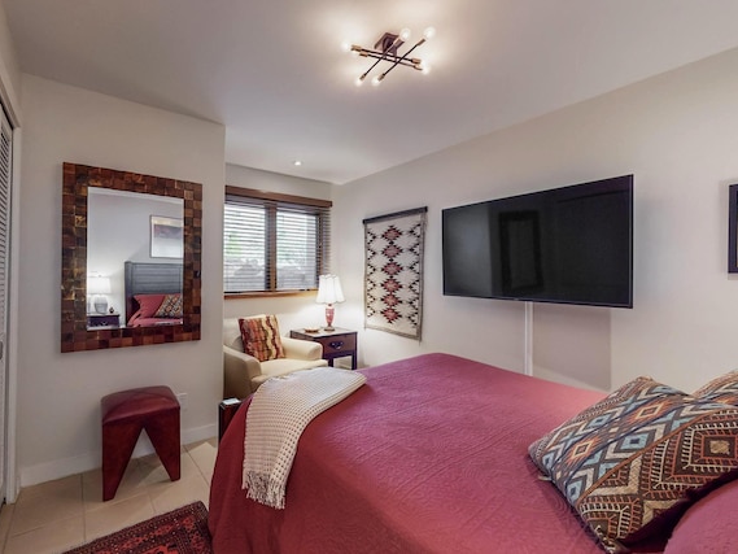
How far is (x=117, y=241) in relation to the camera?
2447 mm

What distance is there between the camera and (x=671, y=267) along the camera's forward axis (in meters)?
2.14

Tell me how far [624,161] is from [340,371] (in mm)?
2133

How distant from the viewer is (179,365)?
2.72 m

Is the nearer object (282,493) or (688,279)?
(282,493)

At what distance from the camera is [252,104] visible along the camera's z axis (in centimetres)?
251

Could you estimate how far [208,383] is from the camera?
285 centimetres

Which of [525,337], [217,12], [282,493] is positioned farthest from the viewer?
[525,337]

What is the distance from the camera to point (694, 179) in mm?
2053

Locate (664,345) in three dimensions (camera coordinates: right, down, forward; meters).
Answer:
(1.70, 0.39, 2.17)

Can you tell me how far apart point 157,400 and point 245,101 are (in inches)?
77.6

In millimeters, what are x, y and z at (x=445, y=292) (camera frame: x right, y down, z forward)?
(641, 130, 3166)

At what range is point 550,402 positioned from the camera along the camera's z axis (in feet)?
5.44

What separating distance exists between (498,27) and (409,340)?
273cm

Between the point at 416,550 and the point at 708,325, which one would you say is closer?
the point at 416,550

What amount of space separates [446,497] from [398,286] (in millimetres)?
2946

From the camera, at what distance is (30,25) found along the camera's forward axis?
1.74 meters

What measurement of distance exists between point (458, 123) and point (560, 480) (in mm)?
2545

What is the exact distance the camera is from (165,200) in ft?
8.56

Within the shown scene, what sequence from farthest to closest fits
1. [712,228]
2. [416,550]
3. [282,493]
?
1. [712,228]
2. [282,493]
3. [416,550]

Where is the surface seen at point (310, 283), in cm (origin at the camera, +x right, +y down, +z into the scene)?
(-71, 8, 457)

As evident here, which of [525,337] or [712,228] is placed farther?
[525,337]

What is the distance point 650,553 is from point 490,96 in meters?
2.40
